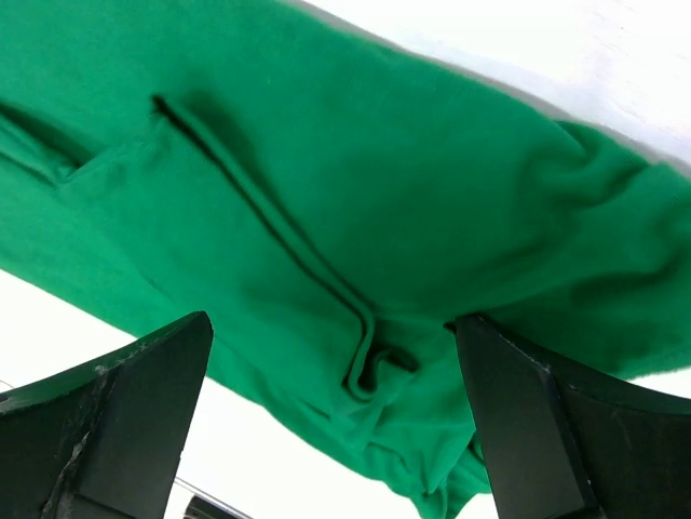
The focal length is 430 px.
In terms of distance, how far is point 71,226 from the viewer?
0.686 ft

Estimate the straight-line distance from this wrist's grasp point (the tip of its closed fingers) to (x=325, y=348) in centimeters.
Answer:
2.0

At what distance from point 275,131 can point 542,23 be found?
7.4cm

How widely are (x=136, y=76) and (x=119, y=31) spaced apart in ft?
0.040

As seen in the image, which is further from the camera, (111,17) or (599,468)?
(111,17)

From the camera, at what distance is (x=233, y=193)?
0.134 m

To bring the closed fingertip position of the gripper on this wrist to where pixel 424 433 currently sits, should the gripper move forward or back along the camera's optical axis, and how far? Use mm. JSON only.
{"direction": "forward", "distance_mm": 50}

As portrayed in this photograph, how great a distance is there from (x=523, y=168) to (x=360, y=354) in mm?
85

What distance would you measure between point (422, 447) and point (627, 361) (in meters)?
0.111

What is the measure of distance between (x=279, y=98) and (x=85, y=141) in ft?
0.289

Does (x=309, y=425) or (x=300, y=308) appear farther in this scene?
(x=309, y=425)

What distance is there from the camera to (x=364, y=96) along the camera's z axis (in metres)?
0.107

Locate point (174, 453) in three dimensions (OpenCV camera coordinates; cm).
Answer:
(-4.8, 5.3, 11.7)

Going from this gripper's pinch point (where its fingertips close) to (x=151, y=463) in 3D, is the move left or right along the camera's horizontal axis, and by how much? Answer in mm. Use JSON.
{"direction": "left", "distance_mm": 43}

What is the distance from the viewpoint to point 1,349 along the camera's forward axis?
356mm

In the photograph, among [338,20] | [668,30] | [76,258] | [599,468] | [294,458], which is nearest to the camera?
[599,468]

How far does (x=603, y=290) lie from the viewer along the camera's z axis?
11.7 cm

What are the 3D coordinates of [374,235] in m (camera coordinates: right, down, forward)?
(0.008, -0.008, 0.127)

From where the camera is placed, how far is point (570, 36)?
4.11 inches

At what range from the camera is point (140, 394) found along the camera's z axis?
0.098m

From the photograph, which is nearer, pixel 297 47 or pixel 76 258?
pixel 297 47

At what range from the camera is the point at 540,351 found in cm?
10.0

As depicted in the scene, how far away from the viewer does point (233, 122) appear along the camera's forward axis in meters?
0.127

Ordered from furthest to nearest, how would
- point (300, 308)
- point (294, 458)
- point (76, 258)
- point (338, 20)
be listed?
1. point (294, 458)
2. point (76, 258)
3. point (300, 308)
4. point (338, 20)

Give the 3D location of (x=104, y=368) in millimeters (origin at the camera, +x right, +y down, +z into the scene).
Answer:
(-53, 23, 93)

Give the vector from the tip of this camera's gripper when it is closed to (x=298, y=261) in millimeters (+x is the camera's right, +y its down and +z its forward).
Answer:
(-11, -20, -5)

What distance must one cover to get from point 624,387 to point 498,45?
0.087 meters
